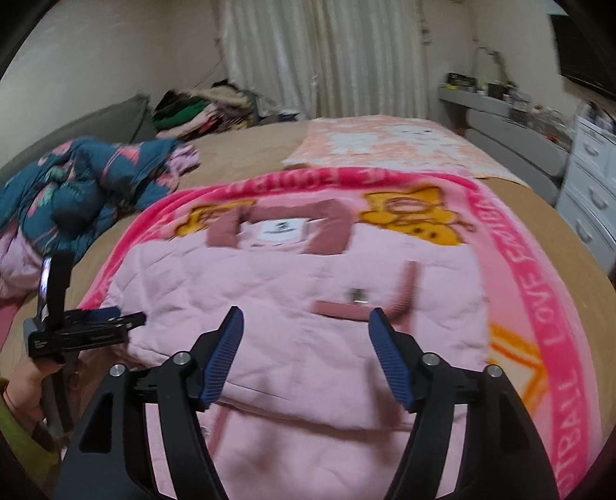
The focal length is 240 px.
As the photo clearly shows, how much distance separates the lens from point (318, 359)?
0.557ft

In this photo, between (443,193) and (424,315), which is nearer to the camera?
(424,315)

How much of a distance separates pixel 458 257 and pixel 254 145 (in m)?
1.015

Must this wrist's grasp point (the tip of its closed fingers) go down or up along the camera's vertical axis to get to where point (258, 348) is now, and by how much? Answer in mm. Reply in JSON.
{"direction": "down", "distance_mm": 41}

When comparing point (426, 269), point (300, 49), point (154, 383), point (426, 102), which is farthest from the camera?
point (426, 102)

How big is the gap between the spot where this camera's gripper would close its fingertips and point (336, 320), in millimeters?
69

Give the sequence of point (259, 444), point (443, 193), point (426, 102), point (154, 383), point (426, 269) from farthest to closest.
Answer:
1. point (426, 102)
2. point (443, 193)
3. point (426, 269)
4. point (259, 444)
5. point (154, 383)

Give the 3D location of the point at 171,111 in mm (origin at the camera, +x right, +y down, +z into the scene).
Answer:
(-1141, -1195, 1500)

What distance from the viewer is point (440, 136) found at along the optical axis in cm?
84.3

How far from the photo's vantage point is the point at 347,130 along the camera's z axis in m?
1.015

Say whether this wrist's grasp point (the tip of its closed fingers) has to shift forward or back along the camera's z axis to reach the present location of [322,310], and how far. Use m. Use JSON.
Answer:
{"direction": "forward", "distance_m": 0.070}

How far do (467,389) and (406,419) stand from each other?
94 mm

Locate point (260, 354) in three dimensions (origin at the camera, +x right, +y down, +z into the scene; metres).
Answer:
(-0.037, 0.082, 0.174)

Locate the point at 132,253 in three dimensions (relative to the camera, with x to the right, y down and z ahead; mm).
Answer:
(-291, 1, 317)

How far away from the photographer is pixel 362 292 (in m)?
0.208

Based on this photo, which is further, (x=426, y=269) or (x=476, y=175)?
(x=476, y=175)

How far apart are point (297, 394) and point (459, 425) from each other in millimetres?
139

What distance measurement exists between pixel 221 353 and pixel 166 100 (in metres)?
2.370

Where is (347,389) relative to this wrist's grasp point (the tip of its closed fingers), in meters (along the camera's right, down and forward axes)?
(0.028, 0.061, 0.016)

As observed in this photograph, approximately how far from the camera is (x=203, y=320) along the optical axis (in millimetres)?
196

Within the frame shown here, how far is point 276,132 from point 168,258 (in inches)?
44.16

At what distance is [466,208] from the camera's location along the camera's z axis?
383 mm

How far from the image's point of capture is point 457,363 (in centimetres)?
14.9

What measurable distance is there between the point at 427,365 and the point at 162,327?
219 mm

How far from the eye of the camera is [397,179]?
45.7cm

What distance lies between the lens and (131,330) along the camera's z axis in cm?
19.2

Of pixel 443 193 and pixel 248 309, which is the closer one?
pixel 248 309
